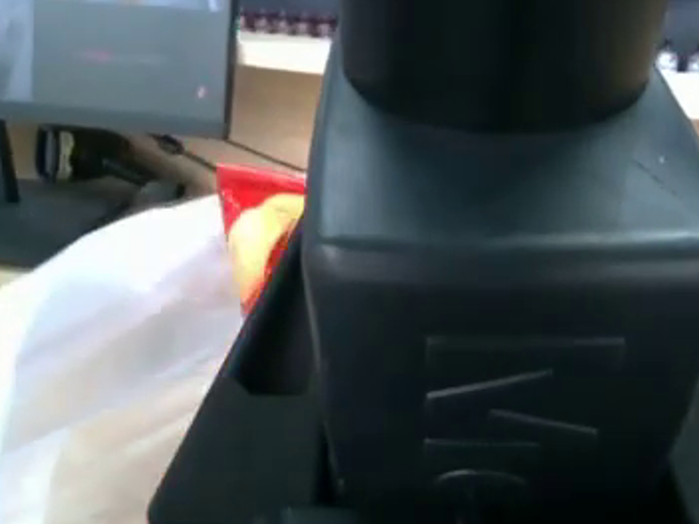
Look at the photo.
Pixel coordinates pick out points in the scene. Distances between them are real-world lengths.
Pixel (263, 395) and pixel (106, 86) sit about 51.3 centimetres from each other.
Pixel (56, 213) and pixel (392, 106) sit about 60.4 centimetres from each other.
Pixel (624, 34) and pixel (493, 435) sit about 4.1 centimetres from each other.
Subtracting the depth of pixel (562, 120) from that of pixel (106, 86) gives 47.5 centimetres.
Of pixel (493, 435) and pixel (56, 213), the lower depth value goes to pixel (493, 435).
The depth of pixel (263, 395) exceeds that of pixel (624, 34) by 2.7 centimetres.
